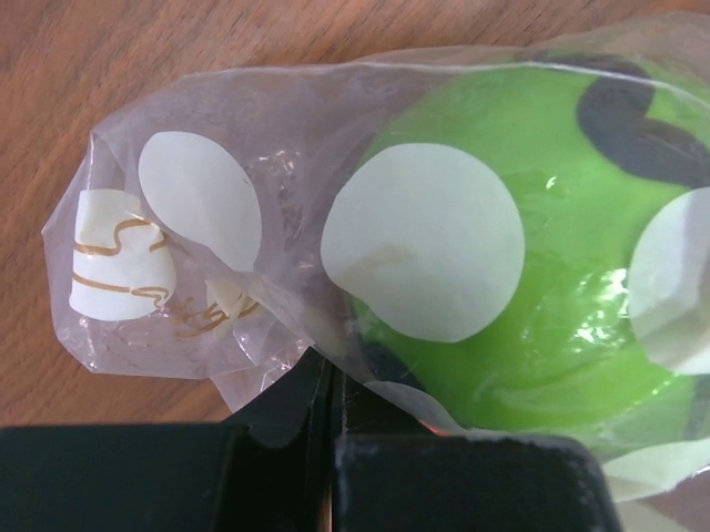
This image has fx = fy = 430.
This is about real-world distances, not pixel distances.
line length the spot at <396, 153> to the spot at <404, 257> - 2.0 cm
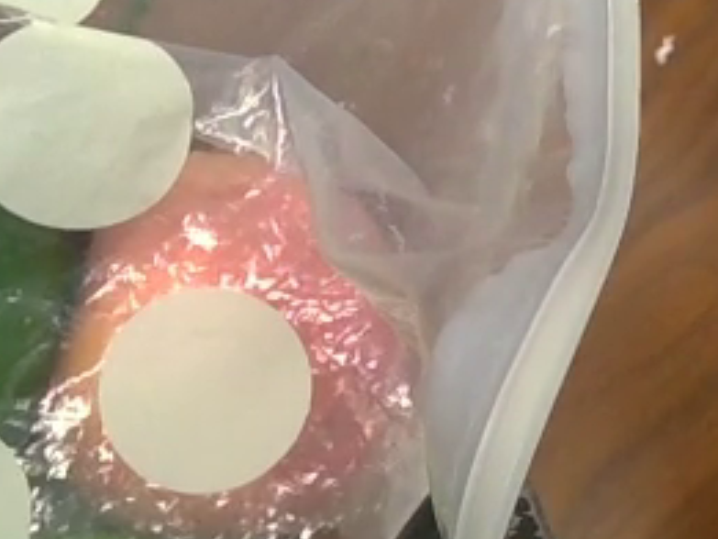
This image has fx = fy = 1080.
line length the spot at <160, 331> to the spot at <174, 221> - 1.9 cm
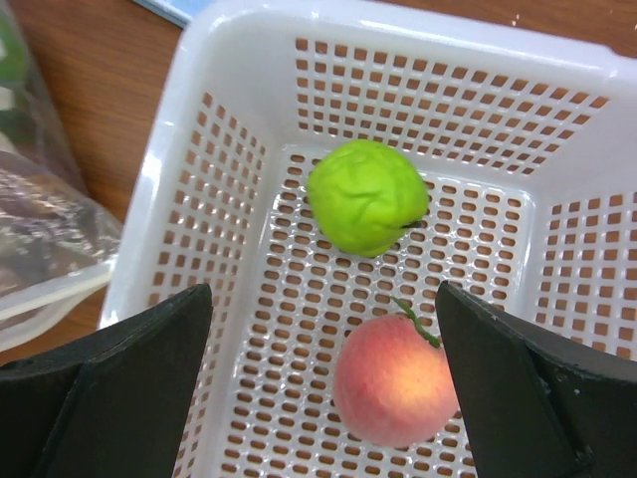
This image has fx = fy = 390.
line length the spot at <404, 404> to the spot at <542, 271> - 14.3 cm
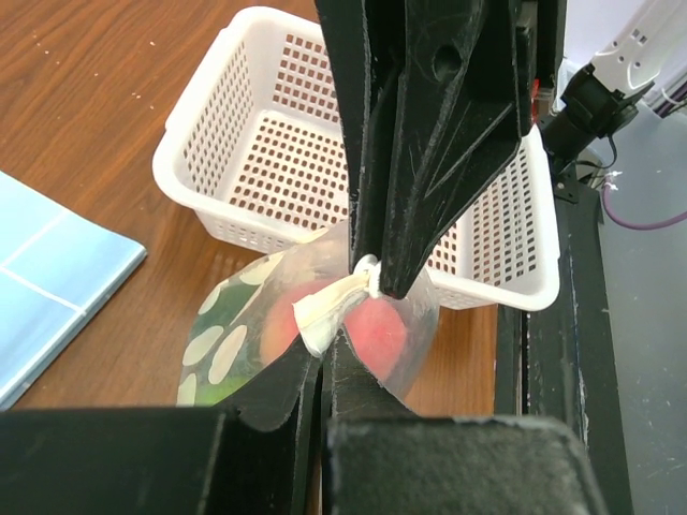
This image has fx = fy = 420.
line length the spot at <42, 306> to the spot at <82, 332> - 3.5 cm
